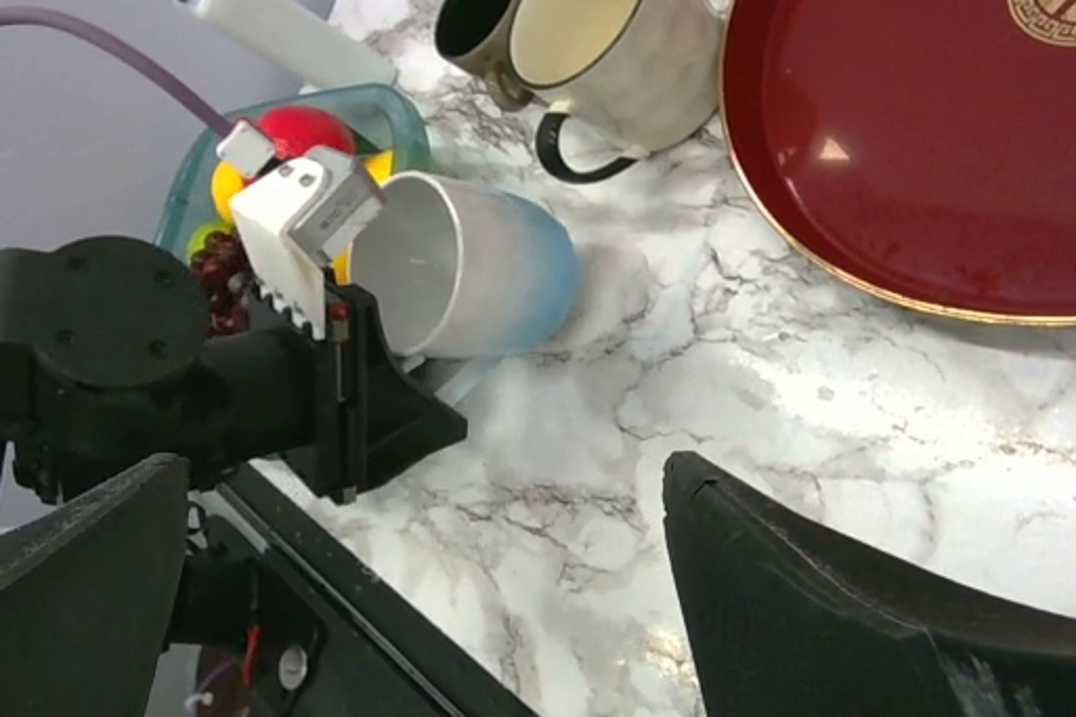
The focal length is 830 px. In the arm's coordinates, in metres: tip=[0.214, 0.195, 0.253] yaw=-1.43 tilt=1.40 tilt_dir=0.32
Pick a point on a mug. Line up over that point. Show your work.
Mug: pixel (481, 3)
Going straight down, the gripper lands at: (906, 613)
Error right in the picture ~ -0.123 m
Error up in the picture ~ 0.351 m
Picture right, in the arm's axes = (cos(yaw), sin(yaw)) = (cos(-1.43), sin(-1.43)) = (0.140, -0.990)
Picture up, in the arm's axes = (-sin(yaw), cos(yaw)) = (0.990, 0.140)
Move = error right * picture right + error up * picture up = -0.123 * (0.140, -0.990) + 0.351 * (0.990, 0.140) = (0.330, 0.171) m
Goal = tip + move = (0.214, 0.195) + (0.330, 0.171) = (0.544, 0.366) m
Distance to move = sqrt(0.330**2 + 0.171**2) = 0.372 m
Lined up already (within 0.02 m)? 0.372 >= 0.02, so no
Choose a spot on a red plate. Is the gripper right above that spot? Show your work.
Red plate: pixel (923, 66)
Going straight down, the gripper lands at: (906, 613)
Error right in the picture ~ 0.063 m
Error up in the picture ~ 0.217 m
Picture right, in the arm's axes = (cos(yaw), sin(yaw)) = (cos(-1.43), sin(-1.43)) = (0.140, -0.990)
Picture up, in the arm's axes = (-sin(yaw), cos(yaw)) = (0.990, 0.140)
Move = error right * picture right + error up * picture up = 0.063 * (0.140, -0.990) + 0.217 * (0.990, 0.140) = (0.224, -0.032) m
Goal = tip + move = (0.214, 0.195) + (0.224, -0.032) = (0.438, 0.163) m
Distance to move = sqrt(0.224**2 + (-0.032)**2) = 0.226 m
Lined up (within 0.02 m)? 0.226 >= 0.02, so no
